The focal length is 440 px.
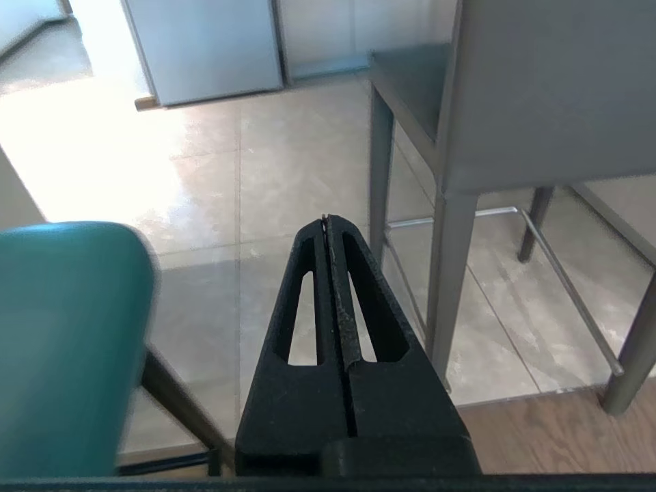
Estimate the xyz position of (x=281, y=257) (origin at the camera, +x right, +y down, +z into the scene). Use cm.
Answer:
(-13.7, 3.2, 126.4)

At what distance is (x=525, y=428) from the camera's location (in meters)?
0.858

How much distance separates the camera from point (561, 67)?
0.436m

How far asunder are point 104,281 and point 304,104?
6.005ft

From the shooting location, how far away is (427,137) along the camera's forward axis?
0.561 meters

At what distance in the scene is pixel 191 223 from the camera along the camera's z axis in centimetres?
140.1

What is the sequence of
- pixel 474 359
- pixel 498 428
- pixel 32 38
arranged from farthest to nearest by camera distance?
pixel 32 38, pixel 474 359, pixel 498 428

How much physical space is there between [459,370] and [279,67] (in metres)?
1.679

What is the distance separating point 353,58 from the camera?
2.231 meters

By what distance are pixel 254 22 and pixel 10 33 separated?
2.400 meters

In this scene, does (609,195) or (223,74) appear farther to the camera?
(223,74)

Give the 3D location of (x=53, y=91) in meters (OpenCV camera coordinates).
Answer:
(-1.612, -0.907, 2.425)

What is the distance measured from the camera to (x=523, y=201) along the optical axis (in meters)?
1.384

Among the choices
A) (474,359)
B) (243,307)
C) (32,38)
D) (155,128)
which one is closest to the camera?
(474,359)

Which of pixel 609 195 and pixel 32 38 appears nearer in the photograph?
pixel 609 195

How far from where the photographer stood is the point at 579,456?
2.675 feet

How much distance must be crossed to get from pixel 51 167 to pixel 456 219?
1821mm

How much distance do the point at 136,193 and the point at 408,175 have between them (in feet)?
3.225

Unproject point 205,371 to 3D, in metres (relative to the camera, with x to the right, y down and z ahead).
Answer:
(-0.282, 0.287, 0.979)

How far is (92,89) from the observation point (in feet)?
7.846

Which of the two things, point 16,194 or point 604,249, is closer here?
point 16,194

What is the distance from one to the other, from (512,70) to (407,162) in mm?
1173

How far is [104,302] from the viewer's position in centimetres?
32.2
